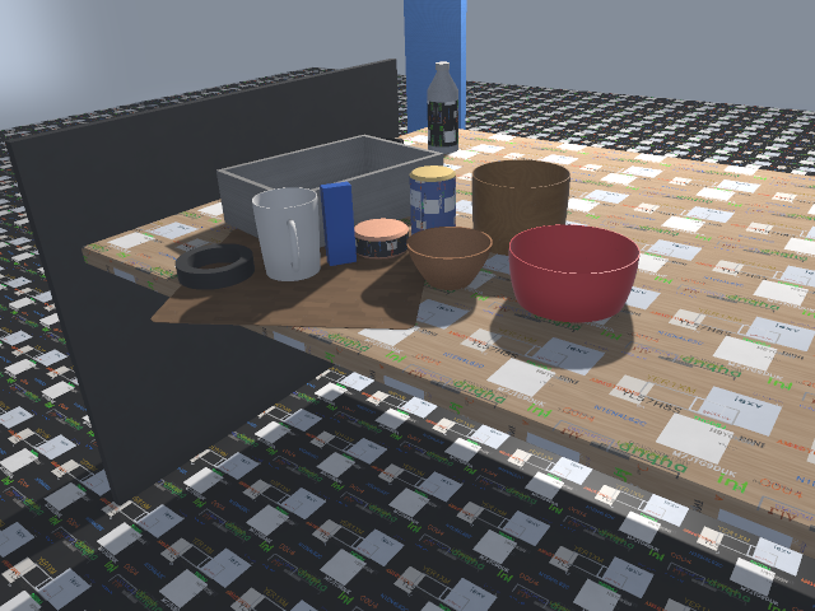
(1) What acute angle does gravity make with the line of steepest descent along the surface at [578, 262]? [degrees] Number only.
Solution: 14
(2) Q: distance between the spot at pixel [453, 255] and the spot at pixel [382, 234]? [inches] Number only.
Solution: 4.4
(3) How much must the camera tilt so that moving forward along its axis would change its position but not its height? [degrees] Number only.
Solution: 27
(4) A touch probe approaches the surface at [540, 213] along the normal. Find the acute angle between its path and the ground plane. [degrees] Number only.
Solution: 1
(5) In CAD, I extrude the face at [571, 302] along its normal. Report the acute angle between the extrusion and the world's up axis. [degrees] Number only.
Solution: 81
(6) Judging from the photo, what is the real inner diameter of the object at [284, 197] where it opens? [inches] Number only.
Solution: 3.4
